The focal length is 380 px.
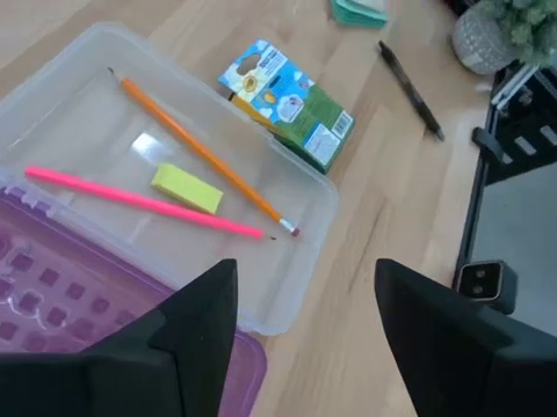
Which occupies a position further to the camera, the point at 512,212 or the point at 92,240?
the point at 512,212

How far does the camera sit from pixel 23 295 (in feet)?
0.688

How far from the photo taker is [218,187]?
291 millimetres

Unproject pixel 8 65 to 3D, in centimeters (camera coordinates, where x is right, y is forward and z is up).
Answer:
(-18.0, 24.7, 9.6)

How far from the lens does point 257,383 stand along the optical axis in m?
0.228

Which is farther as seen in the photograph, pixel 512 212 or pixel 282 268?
pixel 512 212

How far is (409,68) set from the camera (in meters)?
0.468

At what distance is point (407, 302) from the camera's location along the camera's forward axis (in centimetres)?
8.5

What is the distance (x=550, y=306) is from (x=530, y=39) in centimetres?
190.3

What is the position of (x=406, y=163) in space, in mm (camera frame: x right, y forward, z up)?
(139, 411, 49)

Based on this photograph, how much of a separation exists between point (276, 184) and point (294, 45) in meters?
0.161

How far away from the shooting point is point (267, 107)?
304 mm

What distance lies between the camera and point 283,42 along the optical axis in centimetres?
37.7

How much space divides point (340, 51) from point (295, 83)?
0.397ft

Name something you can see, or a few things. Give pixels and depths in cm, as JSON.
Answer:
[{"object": "pink pencil", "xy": [138, 199], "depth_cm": 25.3}, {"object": "orange pencil", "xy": [203, 150], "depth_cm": 28.9}]

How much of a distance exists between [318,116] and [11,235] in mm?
241

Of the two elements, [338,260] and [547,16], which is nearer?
[338,260]

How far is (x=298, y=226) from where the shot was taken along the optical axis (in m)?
0.311
